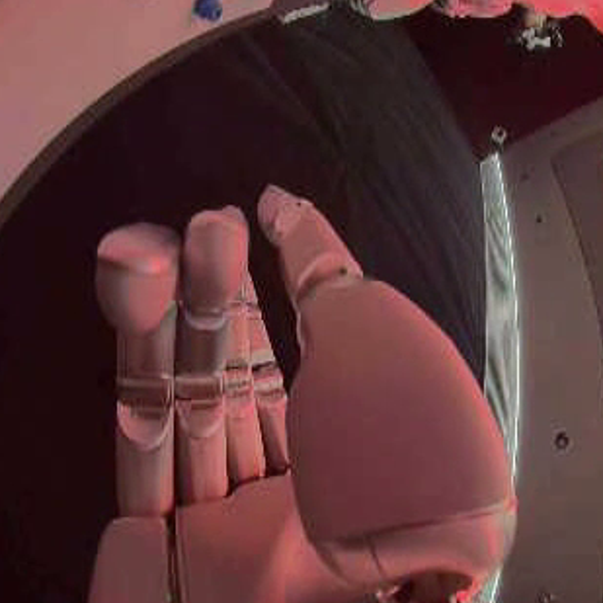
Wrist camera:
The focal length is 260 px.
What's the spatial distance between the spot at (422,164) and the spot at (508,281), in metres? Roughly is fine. 0.92 m.
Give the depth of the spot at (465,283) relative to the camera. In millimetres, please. 1413 mm.
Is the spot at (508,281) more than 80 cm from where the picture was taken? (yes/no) Yes.
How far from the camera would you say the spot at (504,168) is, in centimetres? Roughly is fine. 186 cm.
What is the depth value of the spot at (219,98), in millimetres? 723 mm.
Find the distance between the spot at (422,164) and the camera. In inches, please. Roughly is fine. 53 in.
